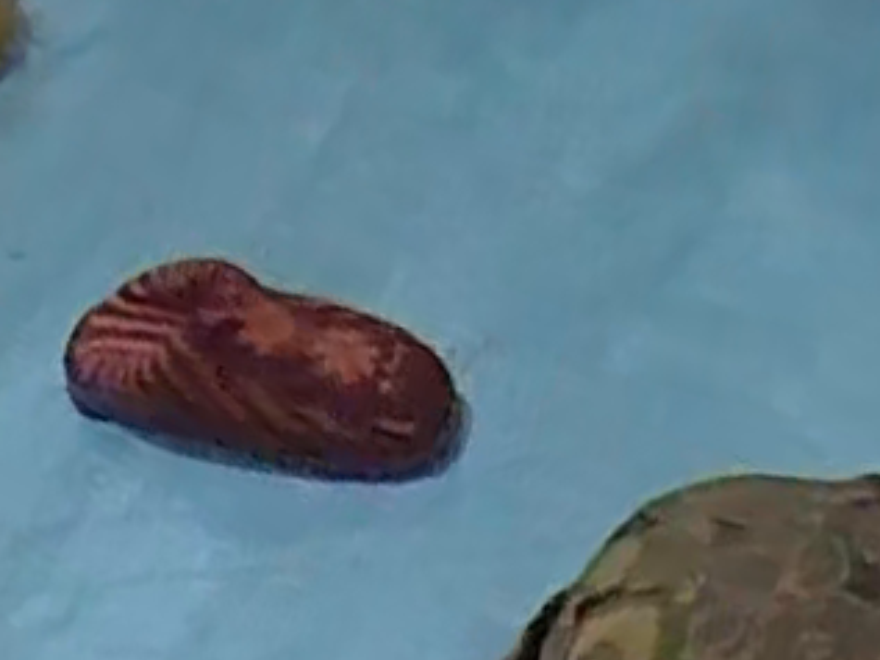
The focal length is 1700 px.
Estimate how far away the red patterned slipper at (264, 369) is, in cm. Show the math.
Opposite edges: (83, 312), (460, 450)
True span across the view ≈ 23.6 cm
Span in the image = √((460 − 83)² + (450 − 312)²) = 401 px
Distance from the camera = focal length × true span ÷ span in the image = 1700 × 23.6 ÷ 401 = 100.0 cm
